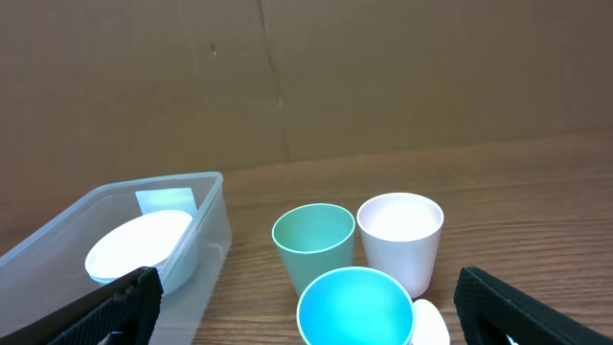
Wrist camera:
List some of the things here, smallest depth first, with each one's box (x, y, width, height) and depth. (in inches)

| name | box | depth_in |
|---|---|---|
| blue cup | [297, 266, 153, 79] | 9.5 |
| clear plastic bin | [0, 172, 232, 173] | 12.7 |
| white cup | [357, 193, 86, 106] | 12.8 |
| green cup | [272, 203, 83, 93] | 13.2 |
| white plastic object | [84, 210, 109, 74] | 15.9 |

